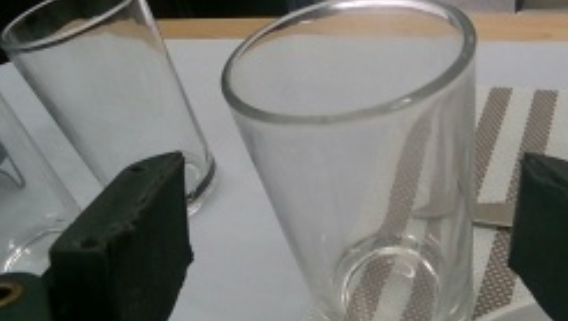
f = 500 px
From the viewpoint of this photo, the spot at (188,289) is 8.8 inches away.
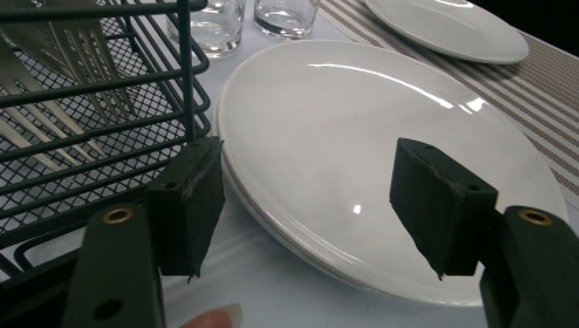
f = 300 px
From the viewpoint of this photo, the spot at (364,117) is 8.4 inches away.
